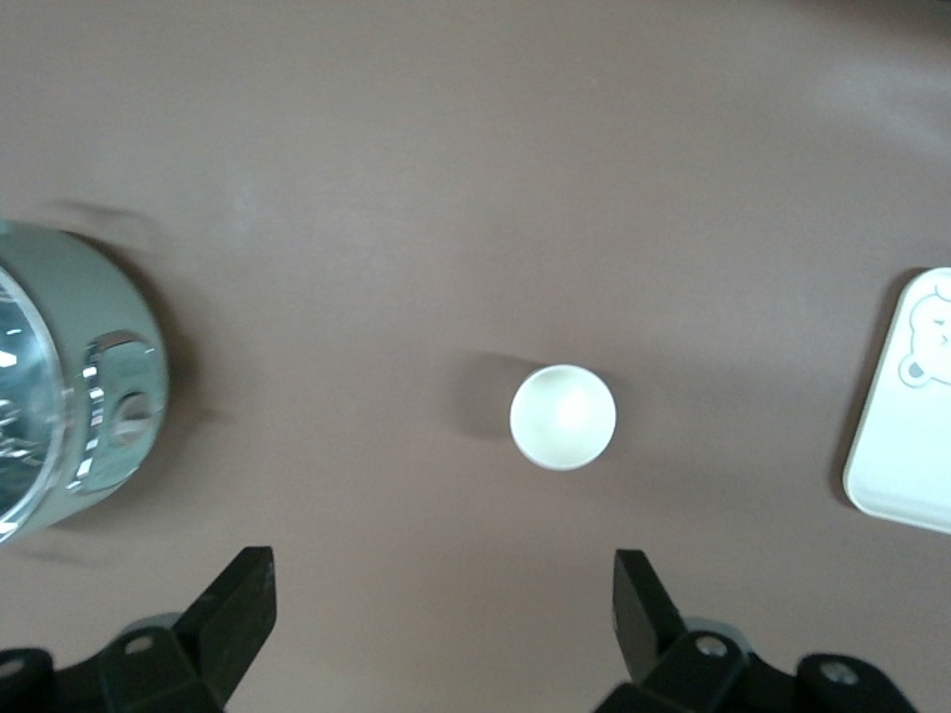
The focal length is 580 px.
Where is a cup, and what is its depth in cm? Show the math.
Pixel: (563, 418)
Edge pixels: (563, 364), (563, 470)
Size in pixels = 470 − 364 = 106 px
True size ≈ 7.8 cm
Distance = focal length × true size ÷ size in pixels = 580 × 7.8 ÷ 106 = 42.7 cm
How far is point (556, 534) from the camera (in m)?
0.518
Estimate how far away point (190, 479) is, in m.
0.514
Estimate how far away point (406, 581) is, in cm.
52.4
